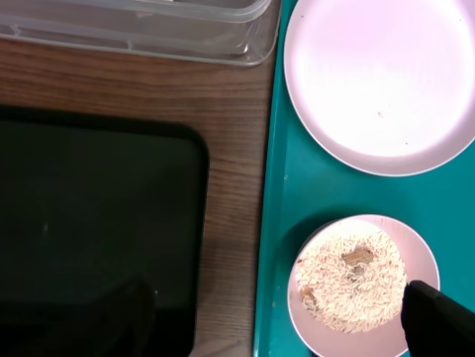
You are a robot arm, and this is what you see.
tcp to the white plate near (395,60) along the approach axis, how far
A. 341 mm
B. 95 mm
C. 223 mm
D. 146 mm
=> C
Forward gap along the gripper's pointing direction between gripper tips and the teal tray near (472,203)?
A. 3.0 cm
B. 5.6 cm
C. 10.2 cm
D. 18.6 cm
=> D
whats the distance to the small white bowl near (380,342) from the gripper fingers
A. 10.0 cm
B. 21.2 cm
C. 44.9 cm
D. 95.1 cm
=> B
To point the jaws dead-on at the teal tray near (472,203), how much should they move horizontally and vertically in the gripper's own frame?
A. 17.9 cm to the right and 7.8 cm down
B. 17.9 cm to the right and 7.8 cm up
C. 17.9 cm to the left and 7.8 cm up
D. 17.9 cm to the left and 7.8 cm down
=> A
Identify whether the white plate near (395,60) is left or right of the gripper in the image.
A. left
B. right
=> B
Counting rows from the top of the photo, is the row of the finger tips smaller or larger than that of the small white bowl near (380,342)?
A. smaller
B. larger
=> A
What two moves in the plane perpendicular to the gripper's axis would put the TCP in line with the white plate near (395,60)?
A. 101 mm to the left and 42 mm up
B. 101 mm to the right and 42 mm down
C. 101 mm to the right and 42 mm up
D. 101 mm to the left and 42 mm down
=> C
